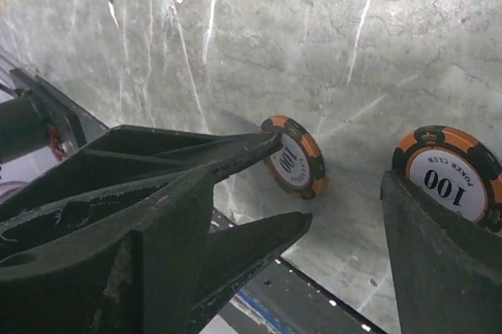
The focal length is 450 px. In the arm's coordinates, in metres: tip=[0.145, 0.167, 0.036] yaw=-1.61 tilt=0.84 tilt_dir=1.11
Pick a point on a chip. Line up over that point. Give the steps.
Chip: pixel (445, 162)
Where the gripper would land: (352, 141)
Error right in the picture ≈ 0.039 m
Error up in the picture ≈ 0.012 m, ignoring height (the point only appears below the landing spot because of the viewpoint)
Picture right, in the arm's axes = (cos(yaw), sin(yaw)) = (cos(-1.61), sin(-1.61)) = (-0.039, -0.999)
Picture up, in the arm's axes = (-sin(yaw), cos(yaw)) = (0.999, -0.039)
Move = error right × picture right + error up × picture up = 0.039 × (-0.039, -0.999) + 0.012 × (0.999, -0.039) = (0.010, -0.039) m
Target = tip + move = (0.145, 0.167) + (0.010, -0.039) = (0.155, 0.128) m
Distance to move = √(0.010² + (-0.039)²) = 0.040 m
Lined up before moving (within 0.02 m)? 0.040 ≥ 0.02, so no
